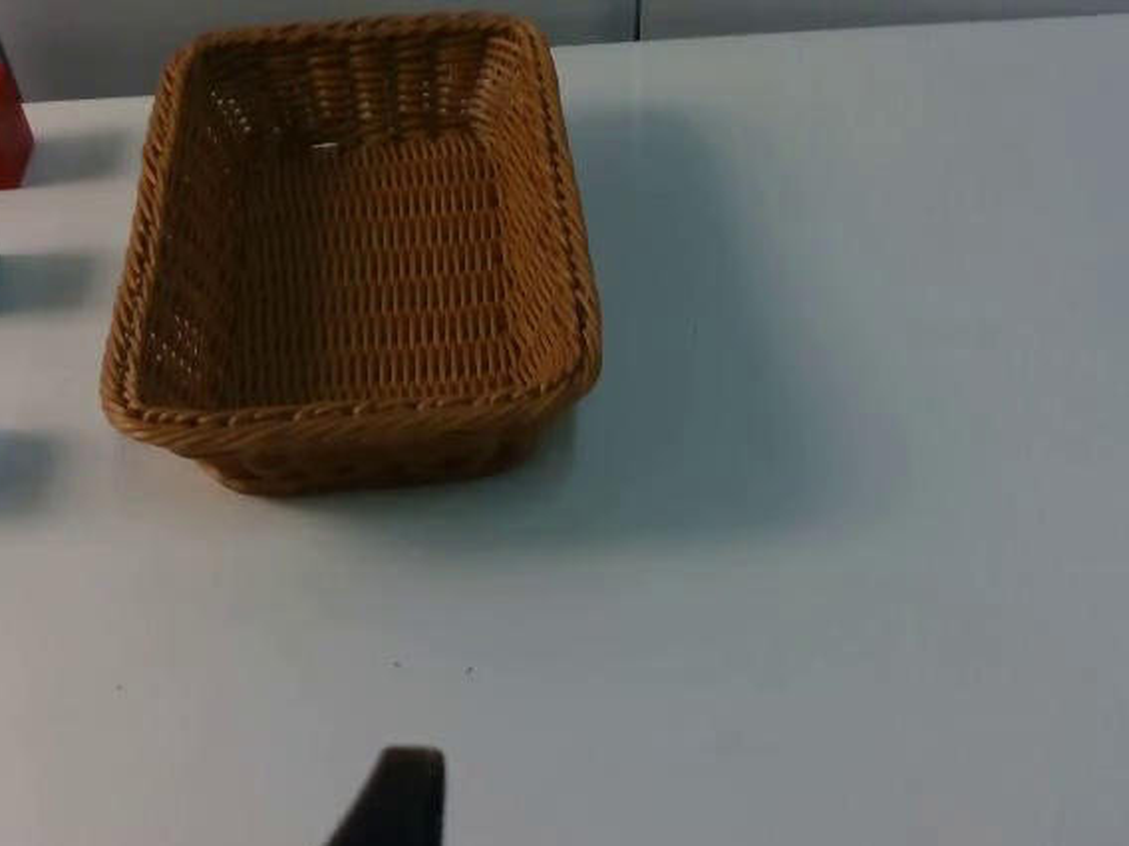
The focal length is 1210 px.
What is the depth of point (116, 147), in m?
0.694
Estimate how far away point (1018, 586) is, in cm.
46.3
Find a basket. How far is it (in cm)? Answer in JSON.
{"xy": [356, 449], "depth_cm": 47.6}
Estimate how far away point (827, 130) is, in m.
0.668
